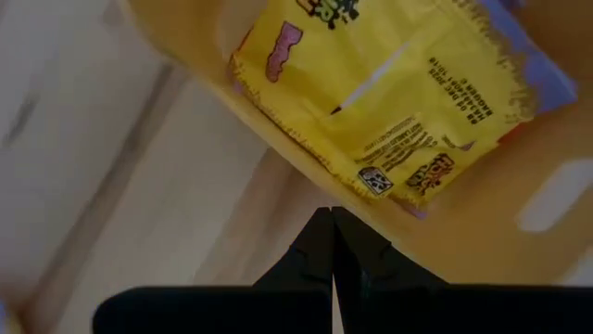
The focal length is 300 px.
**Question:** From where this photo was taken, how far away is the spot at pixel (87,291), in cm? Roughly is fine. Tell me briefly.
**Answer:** 13 cm.

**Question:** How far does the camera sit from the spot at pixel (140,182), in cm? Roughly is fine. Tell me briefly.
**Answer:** Maybe 13 cm.

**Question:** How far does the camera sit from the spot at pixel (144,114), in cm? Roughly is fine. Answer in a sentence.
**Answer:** I'd say 12 cm.

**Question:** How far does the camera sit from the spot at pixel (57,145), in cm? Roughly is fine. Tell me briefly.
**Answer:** Depth: 12 cm.

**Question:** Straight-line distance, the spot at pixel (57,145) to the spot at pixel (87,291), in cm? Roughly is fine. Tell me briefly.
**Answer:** approx 6 cm

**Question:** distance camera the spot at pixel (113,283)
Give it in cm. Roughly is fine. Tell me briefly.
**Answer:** Estimated at 13 cm.

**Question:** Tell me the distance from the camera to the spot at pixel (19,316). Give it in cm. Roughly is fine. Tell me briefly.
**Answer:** 13 cm, roughly.

